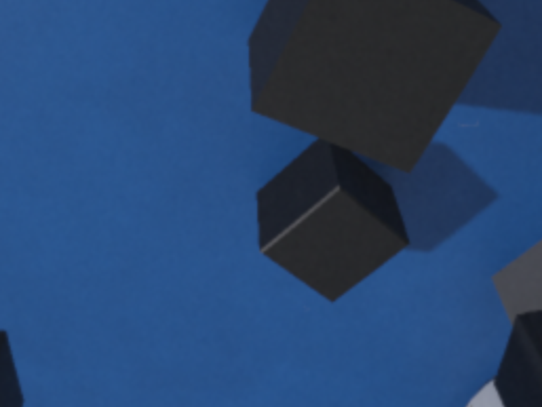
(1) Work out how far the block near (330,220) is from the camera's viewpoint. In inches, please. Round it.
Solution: The block near (330,220) is at a depth of 7 inches.
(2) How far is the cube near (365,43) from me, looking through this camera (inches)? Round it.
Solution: The z-distance from the camera to the cube near (365,43) is 6 inches.
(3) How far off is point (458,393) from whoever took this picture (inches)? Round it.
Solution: The photo places point (458,393) at a depth of 11 inches.
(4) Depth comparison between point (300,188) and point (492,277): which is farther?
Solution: Of point (300,188) and point (492,277), the one sitting further away is point (492,277).
